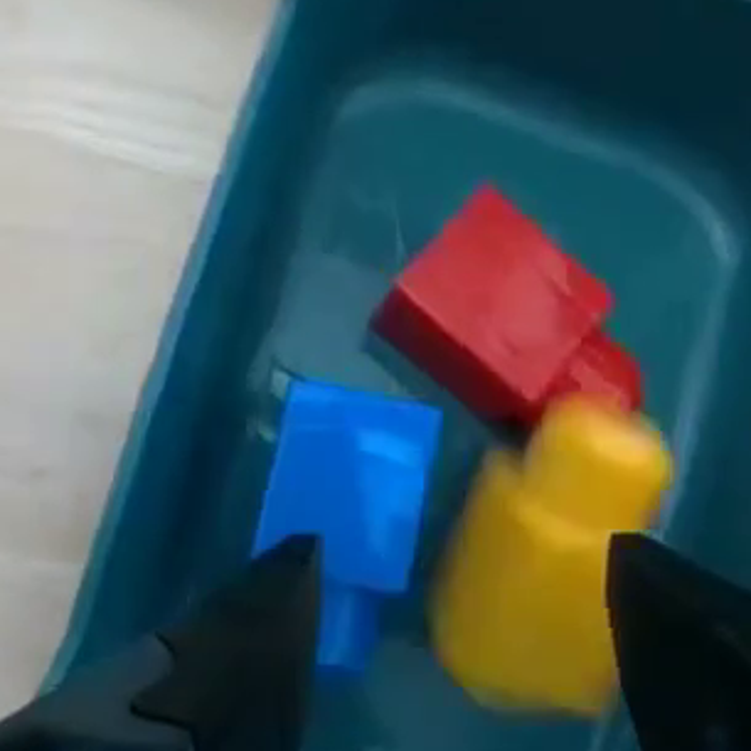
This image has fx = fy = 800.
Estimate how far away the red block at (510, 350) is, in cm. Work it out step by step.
Real span ≈ 4.0 cm
Edge pixels: (463, 403), (584, 267)
Span in pixels = √((584 − 463)² + (403 − 267)²) = 182 px
Distance from the camera = focal length × real span / span in pixels = 800 × 4.0 / 182 = 17.6 cm
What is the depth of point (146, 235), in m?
0.185
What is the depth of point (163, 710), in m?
0.061
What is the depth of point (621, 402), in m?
0.173
